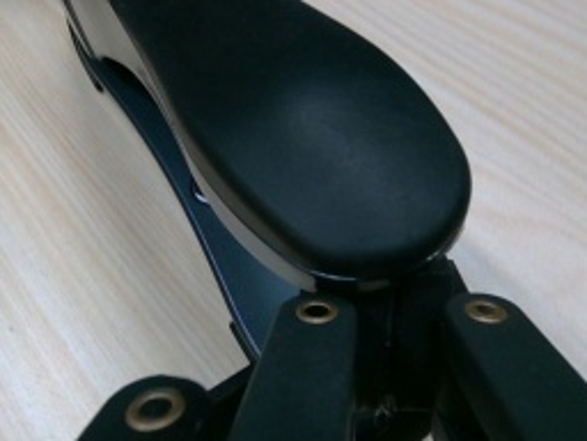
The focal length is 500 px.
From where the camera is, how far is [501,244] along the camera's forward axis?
0.180 metres

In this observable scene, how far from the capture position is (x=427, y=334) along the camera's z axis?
7.9 centimetres

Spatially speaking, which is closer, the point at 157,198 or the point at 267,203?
the point at 267,203

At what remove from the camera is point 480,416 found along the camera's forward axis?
0.198 ft

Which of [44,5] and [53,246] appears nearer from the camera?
[53,246]

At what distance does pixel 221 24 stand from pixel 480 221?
0.121m

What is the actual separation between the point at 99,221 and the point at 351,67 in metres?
0.137

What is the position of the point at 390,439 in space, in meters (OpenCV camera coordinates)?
(0.027, 0.059, 0.135)

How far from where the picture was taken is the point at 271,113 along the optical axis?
92 millimetres

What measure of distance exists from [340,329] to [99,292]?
13.8 cm

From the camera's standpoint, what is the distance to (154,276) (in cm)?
18.6

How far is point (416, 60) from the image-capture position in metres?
0.227

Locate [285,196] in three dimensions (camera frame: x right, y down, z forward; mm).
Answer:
(-1, -4, 84)

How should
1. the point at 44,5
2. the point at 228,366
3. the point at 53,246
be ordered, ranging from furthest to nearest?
1. the point at 44,5
2. the point at 53,246
3. the point at 228,366

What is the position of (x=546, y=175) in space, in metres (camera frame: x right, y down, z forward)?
(0.102, -0.018, 0.193)

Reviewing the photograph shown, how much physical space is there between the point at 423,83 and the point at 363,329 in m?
0.168

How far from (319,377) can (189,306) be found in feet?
0.411

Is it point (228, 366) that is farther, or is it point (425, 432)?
point (228, 366)

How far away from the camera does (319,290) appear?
0.272 feet

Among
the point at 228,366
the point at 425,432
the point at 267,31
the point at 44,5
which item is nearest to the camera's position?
the point at 267,31

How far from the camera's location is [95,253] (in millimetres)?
193

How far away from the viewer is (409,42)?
0.234 meters

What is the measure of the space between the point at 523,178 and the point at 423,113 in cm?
12.3
